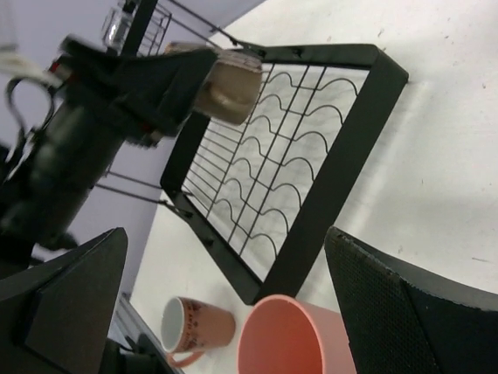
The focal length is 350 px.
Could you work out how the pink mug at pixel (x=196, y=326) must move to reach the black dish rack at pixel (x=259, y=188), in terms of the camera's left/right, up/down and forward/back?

8 cm right, 17 cm up, 5 cm forward

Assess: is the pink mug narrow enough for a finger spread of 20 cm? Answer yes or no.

yes

